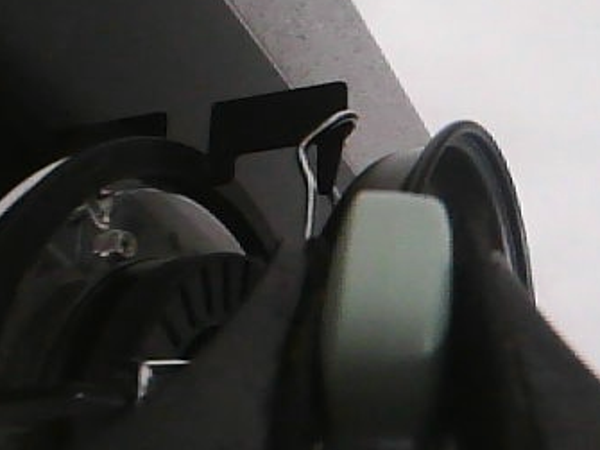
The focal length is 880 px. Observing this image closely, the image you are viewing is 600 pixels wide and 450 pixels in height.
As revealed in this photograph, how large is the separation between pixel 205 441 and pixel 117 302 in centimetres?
16.7

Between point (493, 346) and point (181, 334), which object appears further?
point (181, 334)

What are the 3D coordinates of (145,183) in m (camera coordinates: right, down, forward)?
(-0.045, -0.012, 0.265)

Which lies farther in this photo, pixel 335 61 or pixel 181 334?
pixel 335 61

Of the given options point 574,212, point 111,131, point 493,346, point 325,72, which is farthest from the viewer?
point 574,212

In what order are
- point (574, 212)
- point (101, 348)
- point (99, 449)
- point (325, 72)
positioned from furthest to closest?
point (574, 212), point (325, 72), point (101, 348), point (99, 449)

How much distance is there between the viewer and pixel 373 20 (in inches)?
19.26

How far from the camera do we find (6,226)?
21.4 cm

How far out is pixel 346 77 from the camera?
0.46 m

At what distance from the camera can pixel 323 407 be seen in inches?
4.18

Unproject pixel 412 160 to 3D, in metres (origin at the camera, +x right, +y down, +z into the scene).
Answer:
(0.026, -0.015, 0.199)

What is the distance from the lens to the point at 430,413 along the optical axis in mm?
105

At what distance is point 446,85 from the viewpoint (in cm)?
52.9

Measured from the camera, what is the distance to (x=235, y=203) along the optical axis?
30.5cm

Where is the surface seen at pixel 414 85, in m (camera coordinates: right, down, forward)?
(0.070, -0.086, 0.535)

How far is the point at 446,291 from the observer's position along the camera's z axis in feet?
0.36

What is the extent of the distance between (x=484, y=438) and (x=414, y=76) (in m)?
0.45

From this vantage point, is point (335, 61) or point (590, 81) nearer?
point (335, 61)

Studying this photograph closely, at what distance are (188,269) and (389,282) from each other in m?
0.15

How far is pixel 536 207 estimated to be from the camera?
637 millimetres

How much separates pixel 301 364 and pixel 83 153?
6.29 inches

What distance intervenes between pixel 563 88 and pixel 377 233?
43.3 cm

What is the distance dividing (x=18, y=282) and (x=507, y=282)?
13.8 cm
